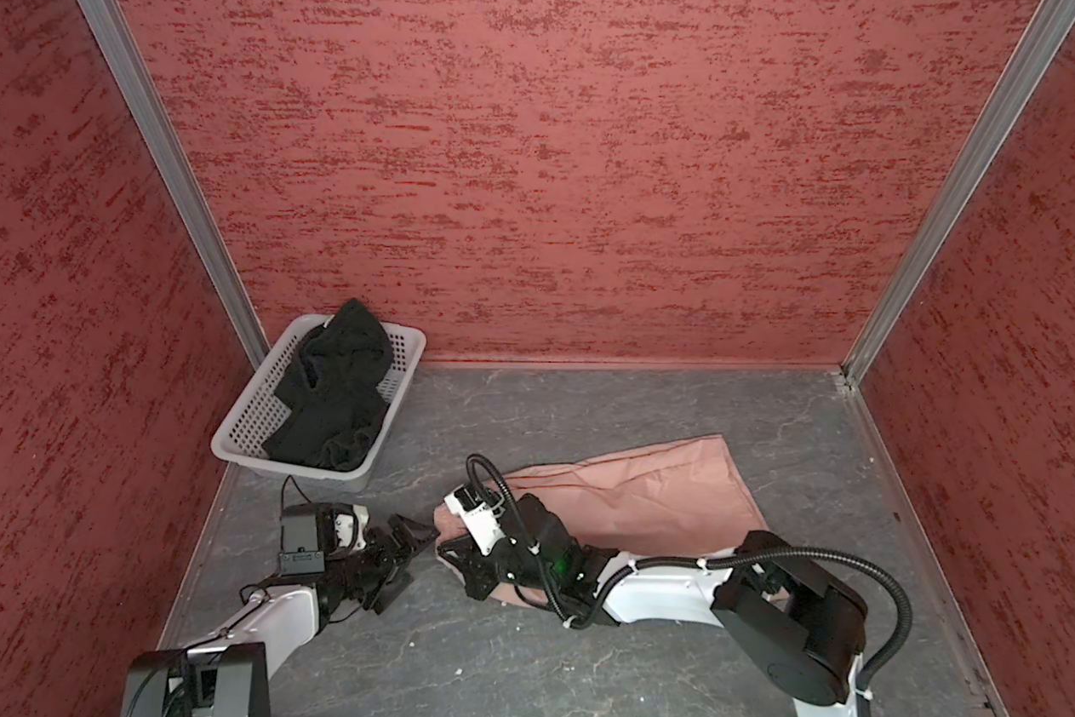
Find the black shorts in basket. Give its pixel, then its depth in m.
(344, 361), 1.108 m
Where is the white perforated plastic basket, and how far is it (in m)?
(405, 343), 1.163 m
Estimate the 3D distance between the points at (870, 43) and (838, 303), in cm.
45.8
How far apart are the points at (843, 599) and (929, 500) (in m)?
0.663
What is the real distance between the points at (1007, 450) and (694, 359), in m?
0.546
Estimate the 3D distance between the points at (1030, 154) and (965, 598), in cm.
65.4
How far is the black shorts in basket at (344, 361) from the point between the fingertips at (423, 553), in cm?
40.5
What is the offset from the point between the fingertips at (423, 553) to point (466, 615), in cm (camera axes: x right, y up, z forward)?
6.4, -9.1, 0.2
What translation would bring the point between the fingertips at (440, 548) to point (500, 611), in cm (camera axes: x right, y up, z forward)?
8.3, -10.3, 4.6
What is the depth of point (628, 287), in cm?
111.6
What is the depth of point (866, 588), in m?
0.946
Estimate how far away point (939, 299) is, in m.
1.032
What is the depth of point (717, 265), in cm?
107.7
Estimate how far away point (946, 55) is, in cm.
83.2
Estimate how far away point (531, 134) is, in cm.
90.0
